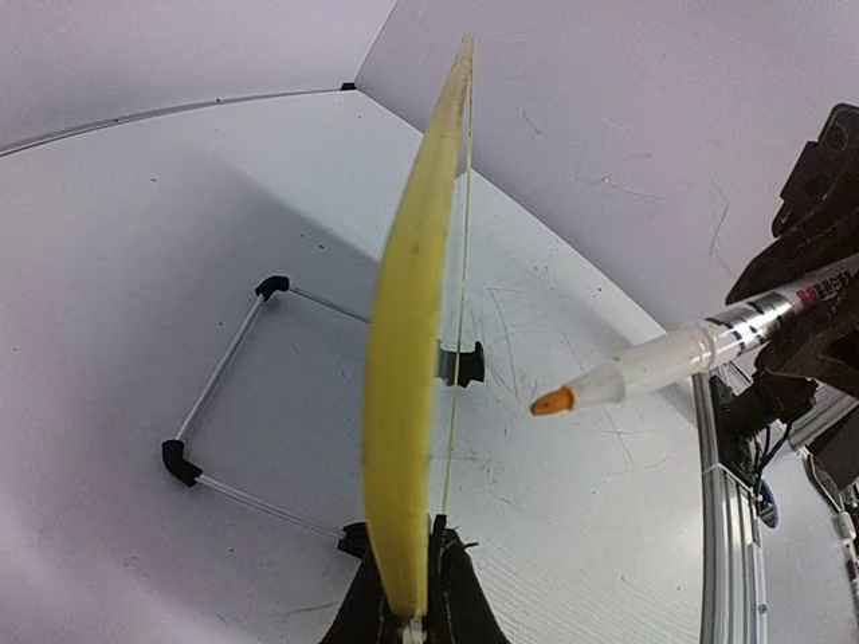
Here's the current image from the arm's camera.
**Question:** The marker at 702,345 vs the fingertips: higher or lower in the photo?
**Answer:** higher

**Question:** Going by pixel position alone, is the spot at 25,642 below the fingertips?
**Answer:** yep

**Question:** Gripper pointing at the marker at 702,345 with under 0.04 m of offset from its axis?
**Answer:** nope

